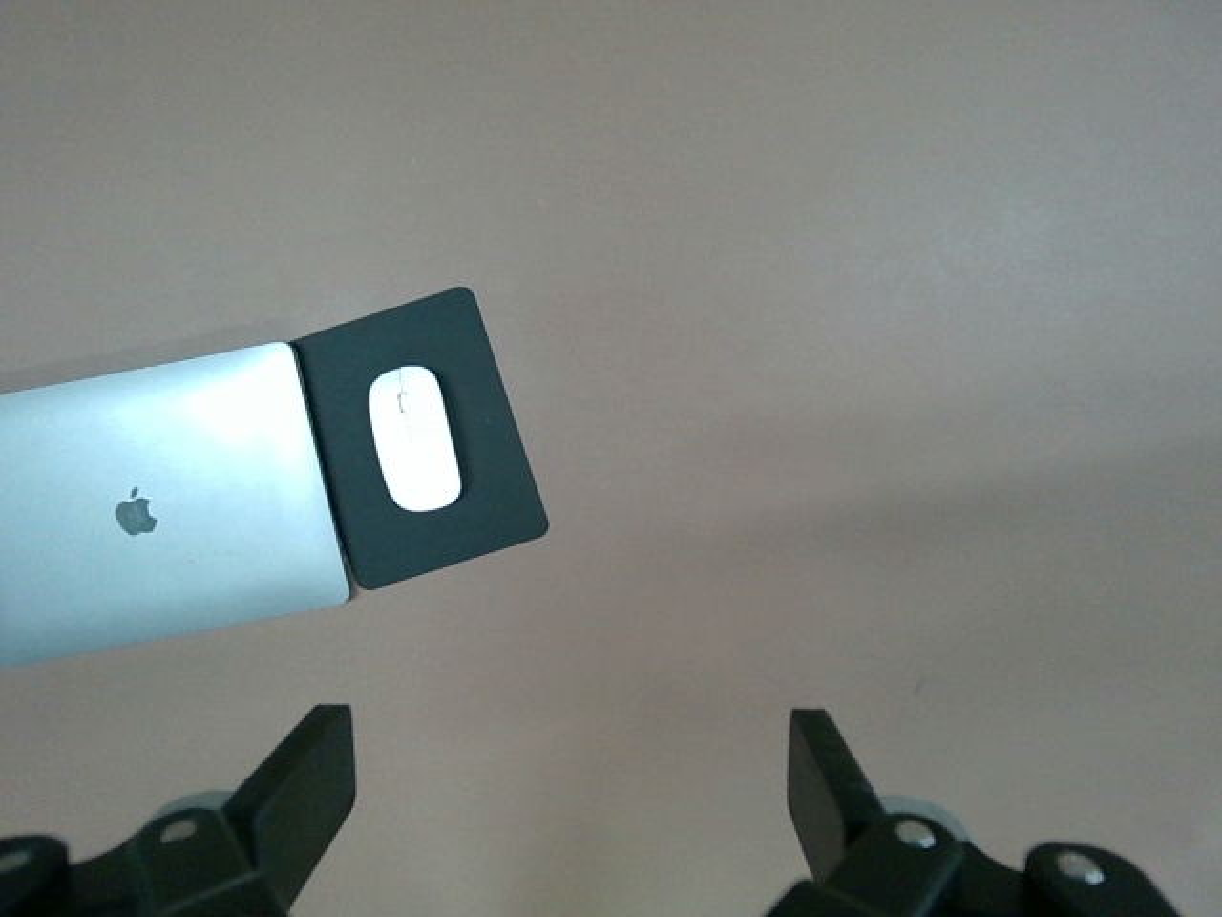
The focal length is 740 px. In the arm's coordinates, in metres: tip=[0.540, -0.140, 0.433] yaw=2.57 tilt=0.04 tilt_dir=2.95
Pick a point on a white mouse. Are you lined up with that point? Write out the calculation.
White mouse: pixel (413, 440)
Where the gripper would land: (586, 504)
Gap right in the image ~ -0.133 m
Gap up in the image ~ 0.055 m
Image right, in the arm's axes = (cos(yaw), sin(yaw)) = (cos(2.57), sin(2.57)) = (-0.841, 0.541)
Image up, in the arm's axes = (-sin(yaw), cos(yaw)) = (-0.541, -0.841)
Move = gap right * image right + gap up * image up = -0.133 * (-0.841, 0.541) + 0.055 * (-0.541, -0.841) = (0.082, -0.118) m
Target = tip + move = (0.540, -0.140) + (0.082, -0.118) = (0.622, -0.258) m
Distance to move = sqrt(0.082**2 + (-0.118)**2) = 0.144 m
Lined up (within 0.02 m)? 0.144 >= 0.02, so no
